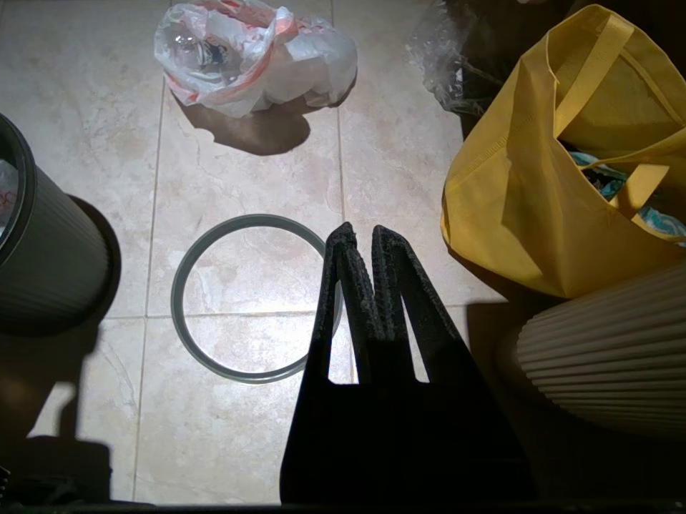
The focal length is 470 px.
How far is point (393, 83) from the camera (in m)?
1.013
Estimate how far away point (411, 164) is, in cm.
96.1
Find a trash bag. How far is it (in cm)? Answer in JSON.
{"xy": [247, 57], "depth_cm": 62.7}
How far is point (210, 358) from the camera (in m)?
0.759
